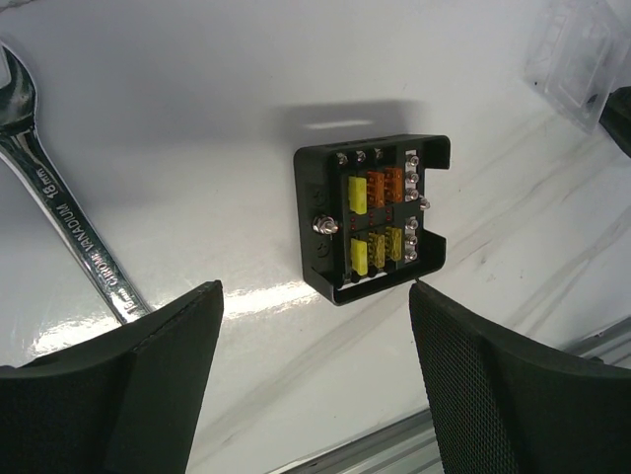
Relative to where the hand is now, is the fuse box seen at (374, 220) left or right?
To grasp the fuse box seen at (374, 220), the jaws have to slide right.
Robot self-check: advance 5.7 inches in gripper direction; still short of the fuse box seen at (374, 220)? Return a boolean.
false
